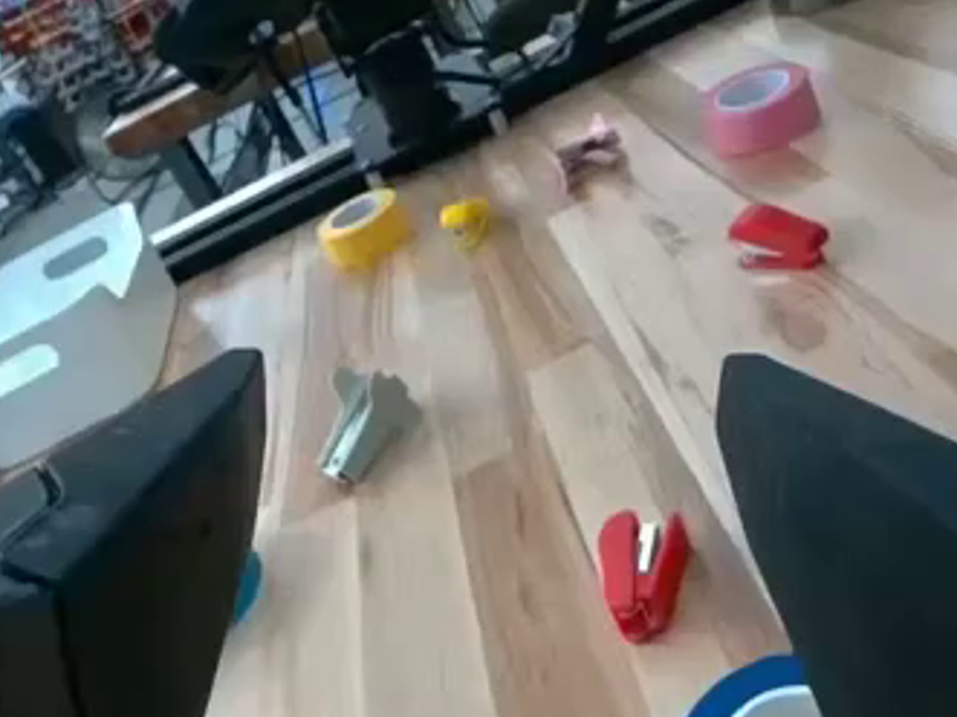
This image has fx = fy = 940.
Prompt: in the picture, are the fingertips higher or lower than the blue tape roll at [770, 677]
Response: higher

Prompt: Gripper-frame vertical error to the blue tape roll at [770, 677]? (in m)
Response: 0.121 metres down

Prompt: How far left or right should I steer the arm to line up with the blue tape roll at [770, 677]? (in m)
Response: 0.074 metres to the right

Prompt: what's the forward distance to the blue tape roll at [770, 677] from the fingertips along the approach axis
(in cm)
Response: roughly 8.2 centimetres

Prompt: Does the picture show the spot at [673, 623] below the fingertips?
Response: yes

